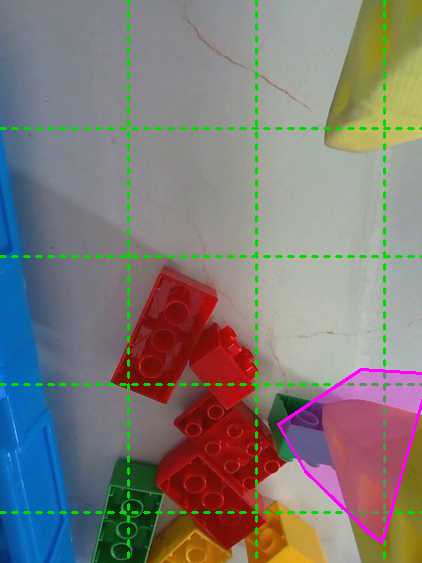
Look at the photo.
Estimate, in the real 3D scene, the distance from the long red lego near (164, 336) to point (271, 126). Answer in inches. The direct distance between the long red lego near (164, 336) and point (271, 126) works out to 4.7 in.
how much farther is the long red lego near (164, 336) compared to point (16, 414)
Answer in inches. The difference in camera distance, the long red lego near (164, 336) minus point (16, 414), is 1.1 in.
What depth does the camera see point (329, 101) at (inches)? In camera coordinates, point (329, 101) has a depth of 7.1 in.
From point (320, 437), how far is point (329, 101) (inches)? The segment joining point (320, 437) and point (329, 101) has a length of 6.8 in.
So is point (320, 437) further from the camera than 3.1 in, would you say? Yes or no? Yes
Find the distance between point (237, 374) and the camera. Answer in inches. In this image, the depth of point (237, 374) is roughly 7.0 in.
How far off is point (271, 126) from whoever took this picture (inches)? The range from the camera to point (271, 126) is 7.1 in.
